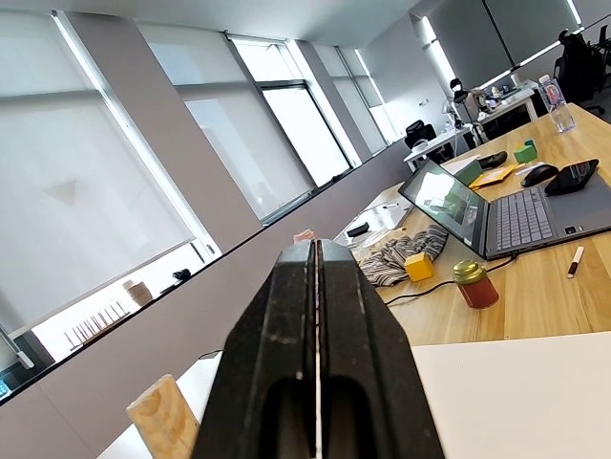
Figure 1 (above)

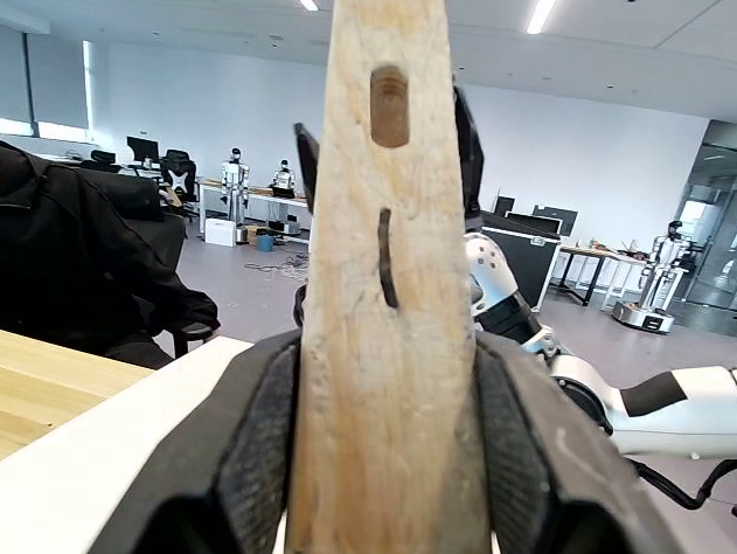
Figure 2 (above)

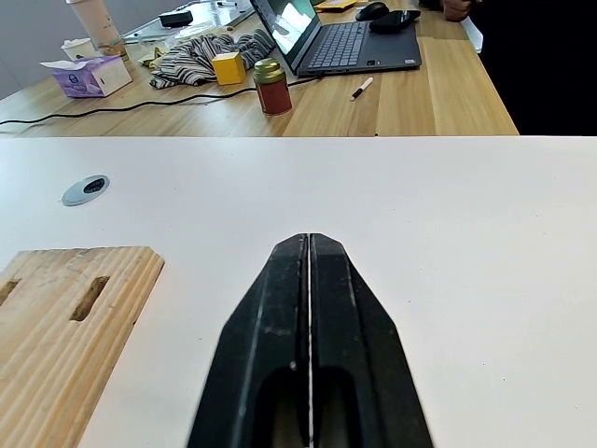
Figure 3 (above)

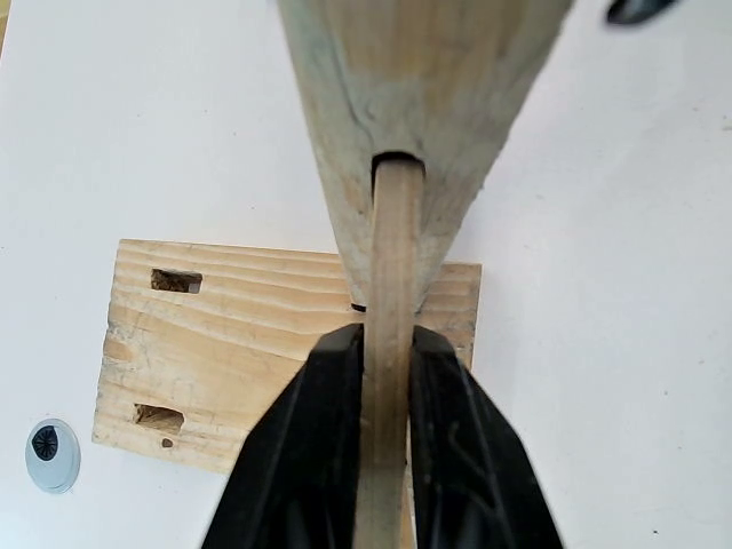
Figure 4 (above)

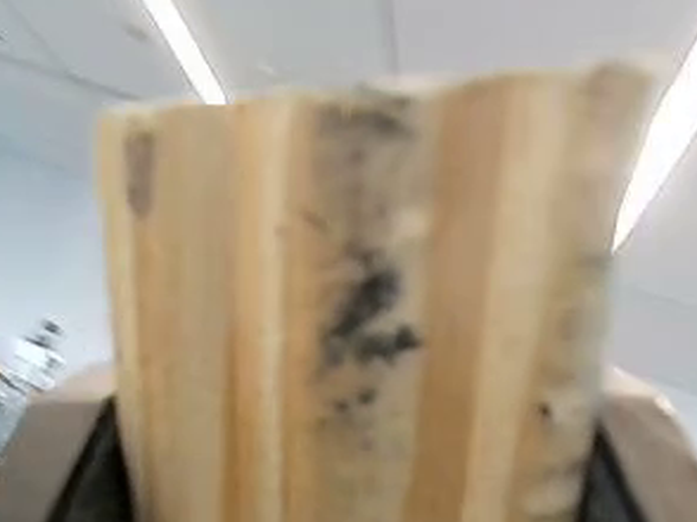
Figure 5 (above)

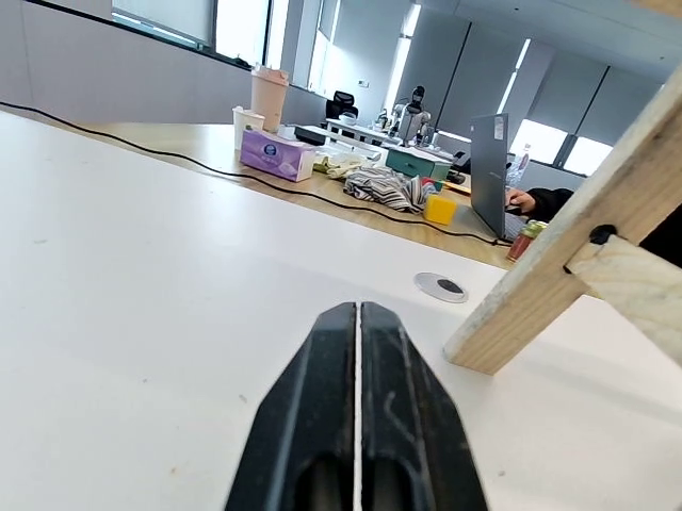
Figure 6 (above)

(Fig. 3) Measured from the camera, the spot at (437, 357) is 18.3 centimetres away.
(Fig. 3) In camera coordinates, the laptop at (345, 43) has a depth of 66.6 centimetres.
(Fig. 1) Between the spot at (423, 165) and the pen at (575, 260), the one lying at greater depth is the spot at (423, 165).
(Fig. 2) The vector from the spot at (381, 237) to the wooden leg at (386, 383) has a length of 3.4 centimetres.
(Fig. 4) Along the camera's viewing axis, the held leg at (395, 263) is 7.7 centimetres out.
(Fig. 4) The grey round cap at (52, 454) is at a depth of 23.8 centimetres.
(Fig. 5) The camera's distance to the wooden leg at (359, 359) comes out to 6.5 centimetres.
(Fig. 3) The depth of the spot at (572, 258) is 21.7 centimetres.
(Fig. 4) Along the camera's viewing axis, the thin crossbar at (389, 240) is 7.7 centimetres out.
